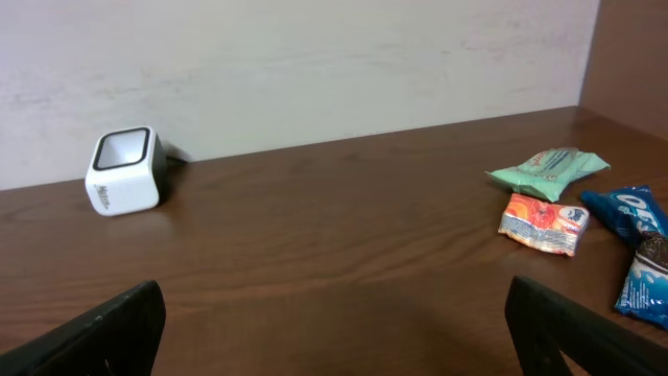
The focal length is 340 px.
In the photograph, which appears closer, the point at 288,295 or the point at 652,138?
the point at 288,295

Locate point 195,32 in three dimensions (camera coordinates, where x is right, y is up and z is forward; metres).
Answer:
(-0.204, 0.232, 0.508)

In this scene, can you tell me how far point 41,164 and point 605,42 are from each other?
98.4 cm

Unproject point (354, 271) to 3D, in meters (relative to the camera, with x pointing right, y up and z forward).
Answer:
(0.024, -0.085, 0.341)

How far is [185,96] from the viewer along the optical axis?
1.811 feet

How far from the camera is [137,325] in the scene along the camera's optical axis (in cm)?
8.2

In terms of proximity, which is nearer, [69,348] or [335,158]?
[69,348]

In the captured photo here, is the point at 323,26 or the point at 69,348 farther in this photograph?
the point at 323,26

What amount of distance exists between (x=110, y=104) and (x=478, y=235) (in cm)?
57.8

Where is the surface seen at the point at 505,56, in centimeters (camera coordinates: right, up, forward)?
(30.5, 22.6, 58.6)

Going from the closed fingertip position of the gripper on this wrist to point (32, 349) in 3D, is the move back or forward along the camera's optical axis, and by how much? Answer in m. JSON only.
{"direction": "back", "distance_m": 0.036}

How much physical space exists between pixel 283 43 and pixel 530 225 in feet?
1.402

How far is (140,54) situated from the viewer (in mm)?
514

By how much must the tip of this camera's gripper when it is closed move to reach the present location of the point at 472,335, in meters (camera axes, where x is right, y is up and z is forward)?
(0.112, -0.084, 0.172)

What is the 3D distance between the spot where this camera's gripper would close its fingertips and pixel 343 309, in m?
0.220

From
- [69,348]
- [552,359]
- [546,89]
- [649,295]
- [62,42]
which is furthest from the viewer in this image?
[546,89]

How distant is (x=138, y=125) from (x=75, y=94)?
98mm

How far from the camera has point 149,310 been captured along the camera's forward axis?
3.45 inches

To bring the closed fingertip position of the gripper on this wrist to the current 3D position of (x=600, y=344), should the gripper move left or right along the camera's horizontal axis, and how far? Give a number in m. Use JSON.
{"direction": "right", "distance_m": 0.052}

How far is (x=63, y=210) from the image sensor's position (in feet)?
1.662

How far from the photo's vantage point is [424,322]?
282 mm

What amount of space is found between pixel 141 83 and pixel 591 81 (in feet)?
2.544

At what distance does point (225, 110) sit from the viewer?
57.1 cm

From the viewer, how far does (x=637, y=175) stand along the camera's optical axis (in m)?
0.429

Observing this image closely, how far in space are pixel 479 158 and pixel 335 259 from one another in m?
0.295

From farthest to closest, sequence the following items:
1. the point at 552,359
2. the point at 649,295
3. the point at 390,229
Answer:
the point at 390,229 > the point at 649,295 > the point at 552,359

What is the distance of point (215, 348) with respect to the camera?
0.281 m
